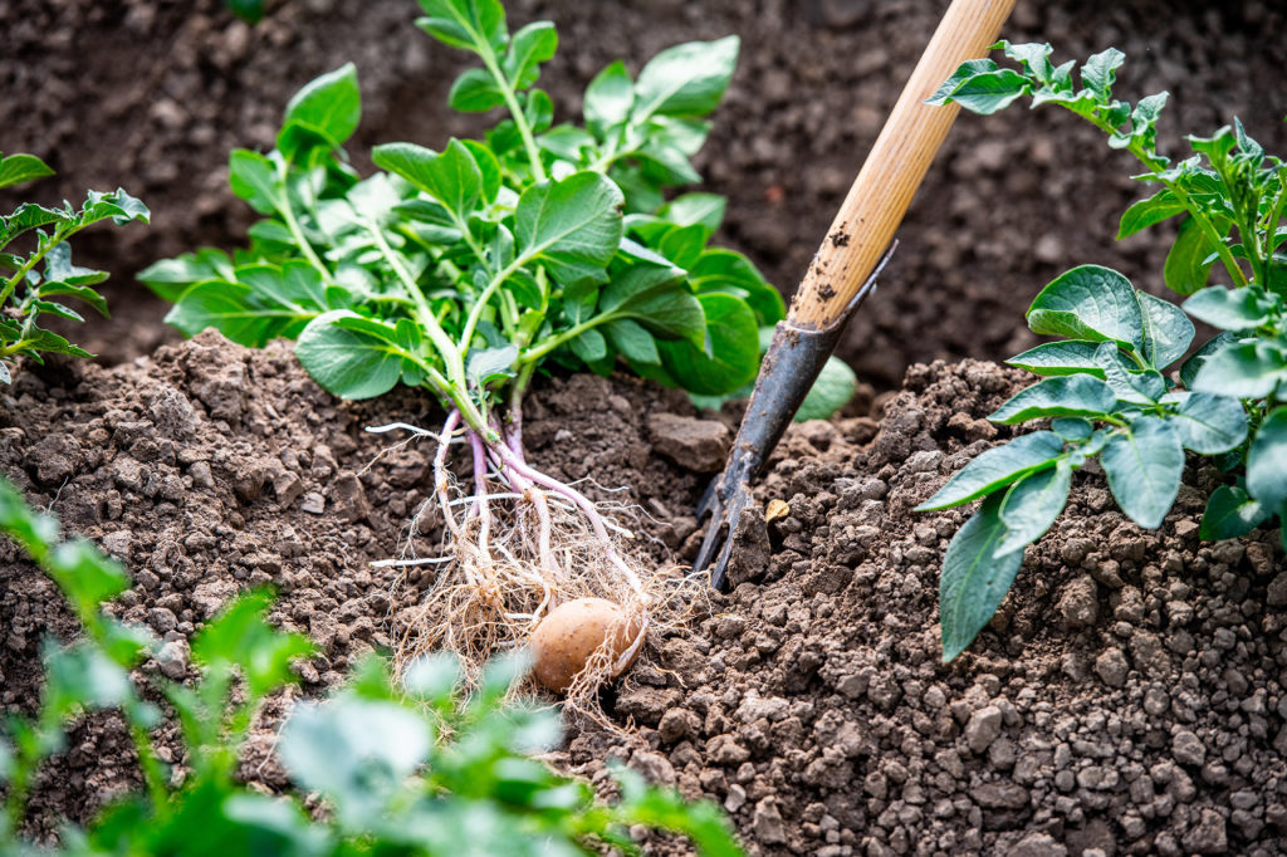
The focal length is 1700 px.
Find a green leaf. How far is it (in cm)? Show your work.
Position in the image: (974, 578)
Opposite edges: (950, 660), (998, 494)
Span in pixels = sqrt((998 - 950)**2 + (660 - 494)**2) = 173 px
Physical span ~ 7.8 cm
Depth = focal length * physical span / span in pixels = 1700 * 7.8 / 173 = 76.6 cm
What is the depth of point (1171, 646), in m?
0.785
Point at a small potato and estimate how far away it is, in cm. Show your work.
Position in the image: (578, 640)
Opposite edges: (533, 670), (625, 613)
Span in pixels = sqrt((625 - 533)**2 + (670 - 613)**2) = 108 px
Physical span ~ 5.2 cm
Depth = focal length * physical span / span in pixels = 1700 * 5.2 / 108 = 81.9 cm
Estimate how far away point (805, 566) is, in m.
0.876
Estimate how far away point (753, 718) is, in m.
0.807
